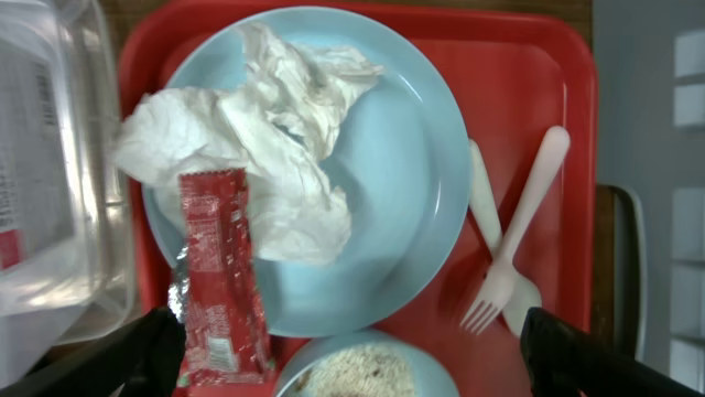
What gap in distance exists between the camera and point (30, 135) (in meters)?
0.133

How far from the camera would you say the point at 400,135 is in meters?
0.226

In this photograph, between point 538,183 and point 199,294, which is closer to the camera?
point 199,294

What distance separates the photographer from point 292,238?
189 mm

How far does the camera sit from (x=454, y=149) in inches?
8.73

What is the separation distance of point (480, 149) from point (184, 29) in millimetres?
193

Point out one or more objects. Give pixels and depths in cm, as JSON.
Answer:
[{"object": "plate", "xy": [384, 165], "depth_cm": 22.6}]

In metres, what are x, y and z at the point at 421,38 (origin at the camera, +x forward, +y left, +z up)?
(0.223, -0.043, 0.101)

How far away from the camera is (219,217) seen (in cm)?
16.2

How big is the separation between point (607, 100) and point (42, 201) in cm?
33.5

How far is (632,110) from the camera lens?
0.241 m

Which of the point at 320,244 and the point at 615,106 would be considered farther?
the point at 615,106

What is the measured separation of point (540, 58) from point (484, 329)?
19.1cm

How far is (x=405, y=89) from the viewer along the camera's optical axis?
0.220 metres

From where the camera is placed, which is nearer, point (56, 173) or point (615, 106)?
point (56, 173)

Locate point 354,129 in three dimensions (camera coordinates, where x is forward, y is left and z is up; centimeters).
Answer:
(21.9, 0.0, 4.3)

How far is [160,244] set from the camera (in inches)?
7.15

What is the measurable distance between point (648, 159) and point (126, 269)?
0.329 m
